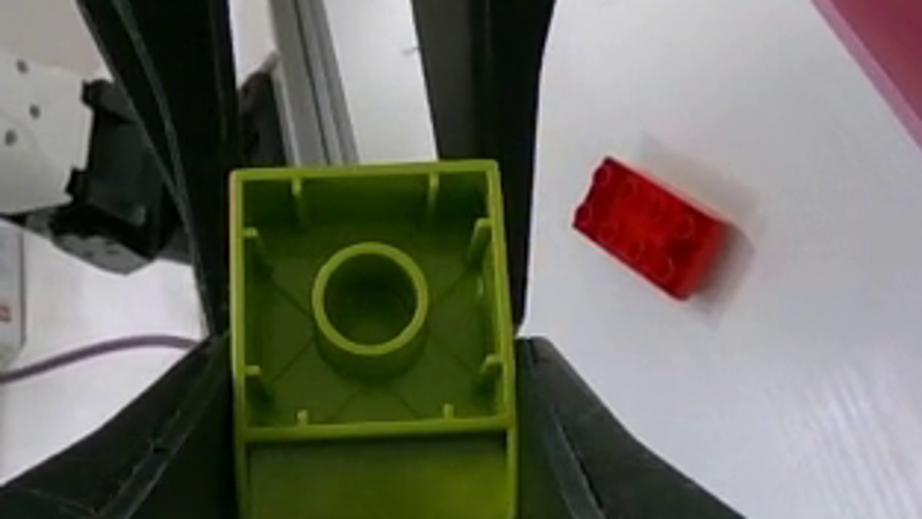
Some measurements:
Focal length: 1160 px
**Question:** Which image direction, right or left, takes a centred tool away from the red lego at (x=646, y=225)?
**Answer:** left

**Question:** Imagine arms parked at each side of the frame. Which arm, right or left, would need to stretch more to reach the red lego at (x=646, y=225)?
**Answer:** left

